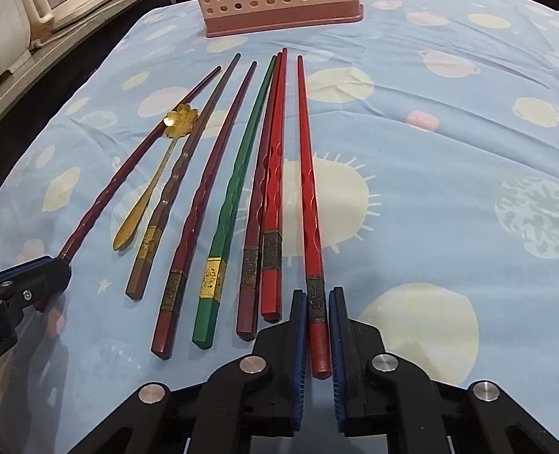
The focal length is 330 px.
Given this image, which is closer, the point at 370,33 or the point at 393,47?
the point at 393,47

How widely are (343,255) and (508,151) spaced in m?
0.12

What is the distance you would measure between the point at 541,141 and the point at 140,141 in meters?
0.28

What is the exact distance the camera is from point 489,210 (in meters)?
0.13

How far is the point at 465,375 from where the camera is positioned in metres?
0.10

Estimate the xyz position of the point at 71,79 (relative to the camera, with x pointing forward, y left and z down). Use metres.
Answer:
(0.577, 0.484, -0.323)

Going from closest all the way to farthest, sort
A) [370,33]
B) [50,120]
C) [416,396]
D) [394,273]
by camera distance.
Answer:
1. [416,396]
2. [394,273]
3. [370,33]
4. [50,120]

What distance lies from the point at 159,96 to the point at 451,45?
0.875 feet

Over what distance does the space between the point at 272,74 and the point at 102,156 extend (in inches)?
5.97

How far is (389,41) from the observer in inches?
9.65

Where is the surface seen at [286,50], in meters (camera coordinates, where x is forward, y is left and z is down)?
(0.263, -0.003, -0.157)

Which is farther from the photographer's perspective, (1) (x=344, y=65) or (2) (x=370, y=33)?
(2) (x=370, y=33)

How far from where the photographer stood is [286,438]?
100 millimetres

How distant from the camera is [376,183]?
0.16 meters

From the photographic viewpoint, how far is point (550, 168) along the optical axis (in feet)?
0.45

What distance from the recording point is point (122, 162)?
0.22 meters

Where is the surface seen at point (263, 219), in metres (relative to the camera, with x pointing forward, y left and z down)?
(0.155, 0.008, -0.003)

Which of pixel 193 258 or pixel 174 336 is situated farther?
pixel 193 258

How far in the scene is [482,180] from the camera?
14.3cm

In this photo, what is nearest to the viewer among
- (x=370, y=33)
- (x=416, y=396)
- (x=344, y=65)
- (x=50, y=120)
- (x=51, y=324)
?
(x=416, y=396)

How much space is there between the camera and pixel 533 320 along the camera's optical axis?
0.10 metres

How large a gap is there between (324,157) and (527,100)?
0.16 metres

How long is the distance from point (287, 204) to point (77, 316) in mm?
130
